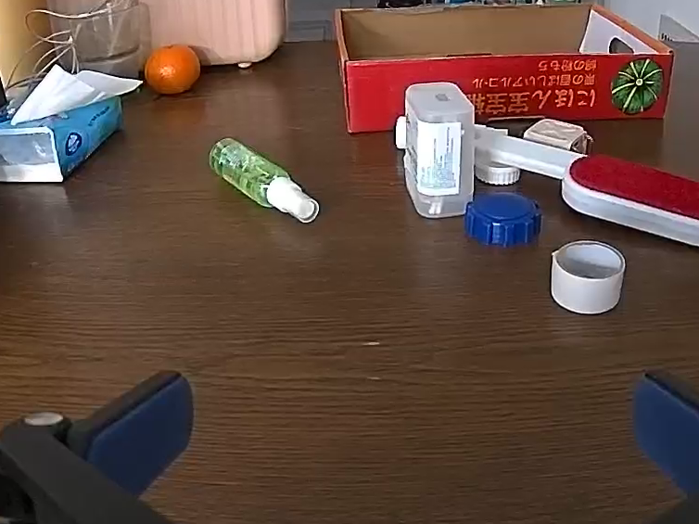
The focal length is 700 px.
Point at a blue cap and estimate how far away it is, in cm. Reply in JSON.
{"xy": [503, 222], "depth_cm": 47.5}
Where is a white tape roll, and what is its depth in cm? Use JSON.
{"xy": [589, 275], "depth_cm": 43.1}
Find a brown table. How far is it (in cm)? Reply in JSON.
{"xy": [327, 331], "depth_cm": 39.9}
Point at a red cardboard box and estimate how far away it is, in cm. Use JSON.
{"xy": [503, 85], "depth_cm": 64.7}
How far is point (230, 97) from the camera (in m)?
0.745
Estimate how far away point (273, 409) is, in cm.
34.2
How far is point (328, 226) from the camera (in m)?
0.505
